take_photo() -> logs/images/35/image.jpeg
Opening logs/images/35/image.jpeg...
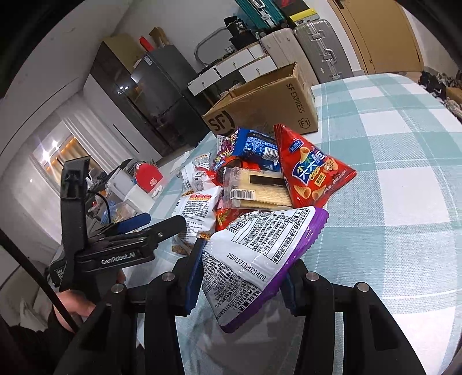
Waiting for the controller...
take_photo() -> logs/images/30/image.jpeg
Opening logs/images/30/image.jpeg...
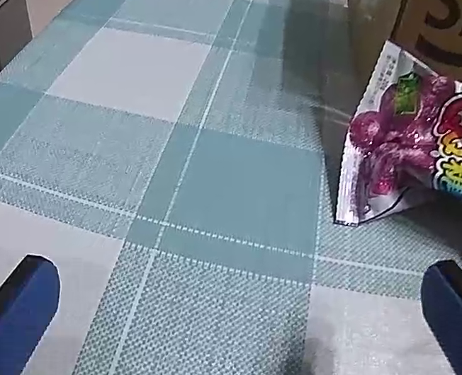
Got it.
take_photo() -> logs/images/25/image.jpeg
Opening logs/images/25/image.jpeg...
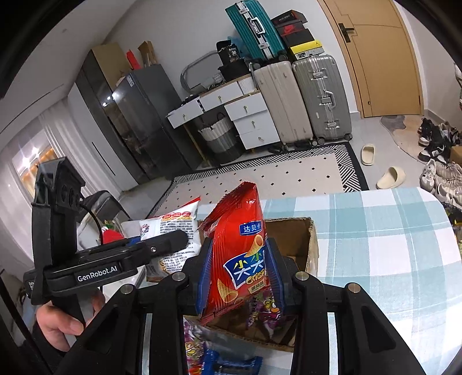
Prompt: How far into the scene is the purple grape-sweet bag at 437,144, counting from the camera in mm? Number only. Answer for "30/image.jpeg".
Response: 186

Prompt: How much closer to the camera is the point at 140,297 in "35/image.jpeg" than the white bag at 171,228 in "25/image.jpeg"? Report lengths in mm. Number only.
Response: 124

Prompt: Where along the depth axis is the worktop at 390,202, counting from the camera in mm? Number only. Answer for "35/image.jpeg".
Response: 138

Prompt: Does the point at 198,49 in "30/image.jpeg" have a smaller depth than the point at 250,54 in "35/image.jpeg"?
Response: Yes.

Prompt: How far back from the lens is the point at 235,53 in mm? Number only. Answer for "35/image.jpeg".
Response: 1540

